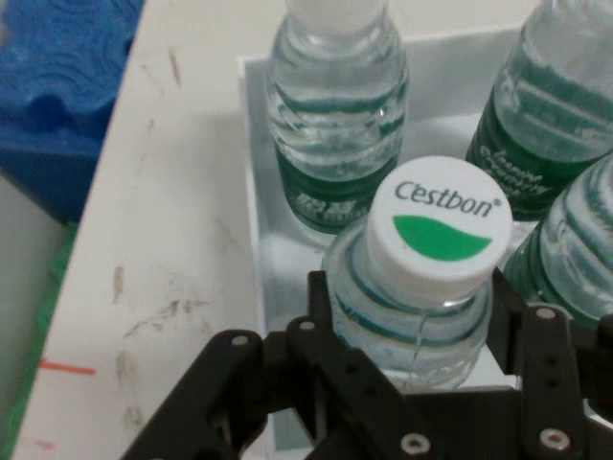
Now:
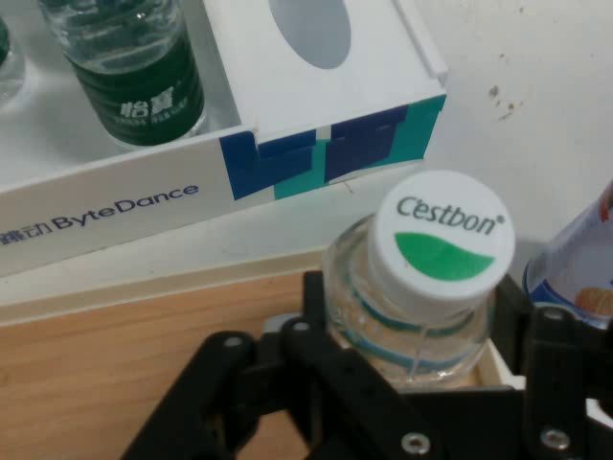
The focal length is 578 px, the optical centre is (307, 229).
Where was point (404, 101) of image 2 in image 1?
out of view
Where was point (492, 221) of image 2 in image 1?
moved
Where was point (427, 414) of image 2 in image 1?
on the gripper
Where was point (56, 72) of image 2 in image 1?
hidden
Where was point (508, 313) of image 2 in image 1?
on the gripper
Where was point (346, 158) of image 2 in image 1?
out of view
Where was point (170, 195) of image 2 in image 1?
hidden
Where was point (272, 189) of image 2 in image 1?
out of view
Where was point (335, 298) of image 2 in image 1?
moved
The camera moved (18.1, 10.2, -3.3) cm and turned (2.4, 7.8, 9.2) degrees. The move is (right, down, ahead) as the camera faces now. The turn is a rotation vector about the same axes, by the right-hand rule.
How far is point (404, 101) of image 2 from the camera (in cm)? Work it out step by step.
Same point in image 1: out of view, so can't triangulate
Estimated depth ≈ 29.7 cm
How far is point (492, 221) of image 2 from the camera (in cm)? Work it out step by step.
Same point in image 1: it moved, so can't triangulate
Estimated depth ≈ 14.2 cm
